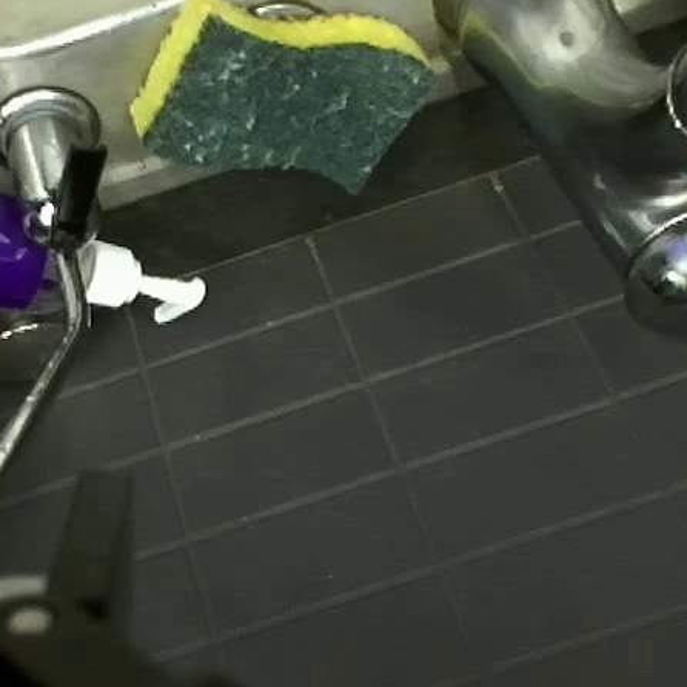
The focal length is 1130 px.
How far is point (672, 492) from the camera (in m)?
0.494
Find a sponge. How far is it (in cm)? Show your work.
Location: (271, 94)
Edge pixels: (151, 67), (412, 114)
Size in the image = √((412 − 151)² + (114 − 67)²) = 265 px
Real size ≈ 11.0 cm
Depth = focal length × real size ÷ size in the image = 1130 × 11.0 ÷ 265 = 46.9 cm
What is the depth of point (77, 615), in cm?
11.7
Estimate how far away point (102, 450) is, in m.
0.562
